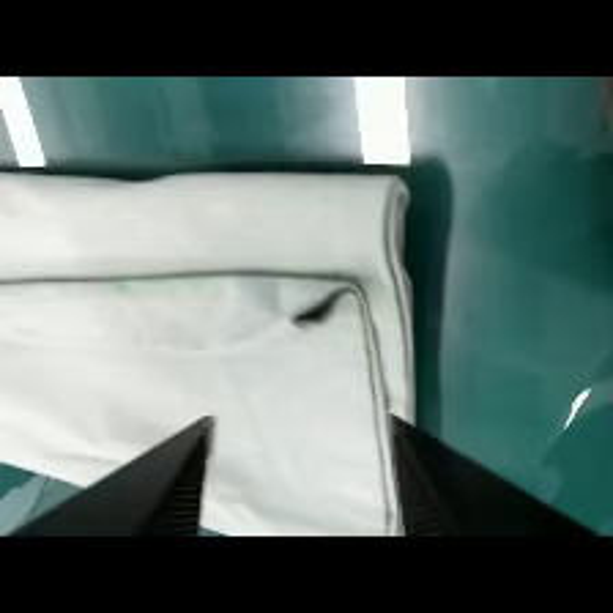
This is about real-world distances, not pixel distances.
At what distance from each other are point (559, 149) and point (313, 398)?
13.1 cm

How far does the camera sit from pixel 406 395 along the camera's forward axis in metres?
0.24

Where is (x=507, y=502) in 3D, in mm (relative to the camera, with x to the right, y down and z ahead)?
(46, 31, 119)

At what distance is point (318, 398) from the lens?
26.3 cm

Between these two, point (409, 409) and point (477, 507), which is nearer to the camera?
point (477, 507)

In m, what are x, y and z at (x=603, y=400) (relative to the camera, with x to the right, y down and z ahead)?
(0.115, 0.021, 0.214)

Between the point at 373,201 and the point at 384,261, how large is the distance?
0.071 feet

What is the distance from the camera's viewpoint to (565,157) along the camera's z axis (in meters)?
0.19

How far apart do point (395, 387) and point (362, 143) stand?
91 mm

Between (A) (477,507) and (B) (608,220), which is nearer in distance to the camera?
(A) (477,507)

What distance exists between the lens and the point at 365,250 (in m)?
0.22

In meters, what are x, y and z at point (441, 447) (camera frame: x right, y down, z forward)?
(0.041, 0.025, 0.148)

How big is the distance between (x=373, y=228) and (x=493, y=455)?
0.339ft

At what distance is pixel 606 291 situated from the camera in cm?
19.8

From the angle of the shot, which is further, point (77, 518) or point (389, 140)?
point (389, 140)

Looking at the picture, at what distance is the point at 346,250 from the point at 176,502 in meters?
0.12

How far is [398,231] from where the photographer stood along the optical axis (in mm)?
213

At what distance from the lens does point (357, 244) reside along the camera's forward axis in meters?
0.22

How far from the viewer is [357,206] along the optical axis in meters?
0.21

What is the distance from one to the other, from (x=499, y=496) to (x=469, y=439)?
13.2 cm

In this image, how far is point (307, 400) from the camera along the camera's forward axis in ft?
0.88
